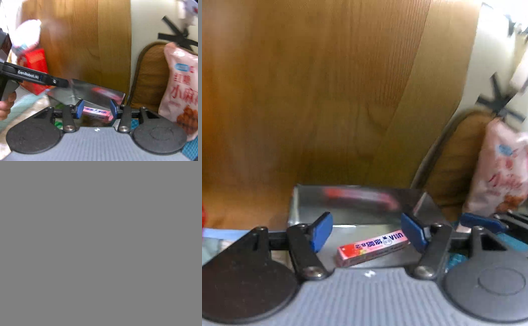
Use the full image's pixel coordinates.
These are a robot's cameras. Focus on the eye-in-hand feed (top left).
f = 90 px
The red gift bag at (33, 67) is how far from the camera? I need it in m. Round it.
0.30 meters

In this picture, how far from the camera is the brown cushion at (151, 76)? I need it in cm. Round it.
22 centimeters

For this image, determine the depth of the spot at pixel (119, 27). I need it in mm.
190 millimeters

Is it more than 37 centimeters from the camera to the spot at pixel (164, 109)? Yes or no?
no

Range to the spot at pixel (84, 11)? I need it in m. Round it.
0.20 meters

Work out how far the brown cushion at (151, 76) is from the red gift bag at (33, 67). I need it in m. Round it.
0.41 meters

